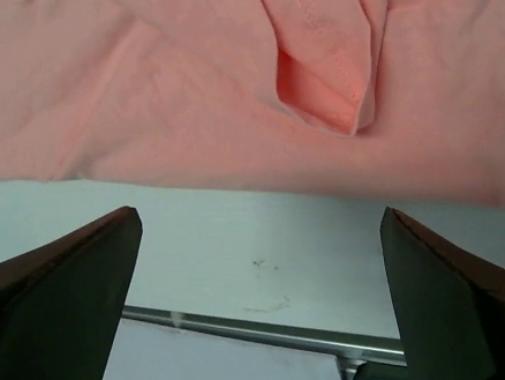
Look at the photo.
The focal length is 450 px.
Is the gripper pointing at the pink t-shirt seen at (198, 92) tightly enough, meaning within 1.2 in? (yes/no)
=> No.
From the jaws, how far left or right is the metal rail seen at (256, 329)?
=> Left 0.3 in.
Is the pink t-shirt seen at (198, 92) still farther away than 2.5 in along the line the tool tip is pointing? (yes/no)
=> Yes.
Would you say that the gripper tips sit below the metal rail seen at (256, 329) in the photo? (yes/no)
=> No.
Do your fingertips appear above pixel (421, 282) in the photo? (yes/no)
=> Yes.
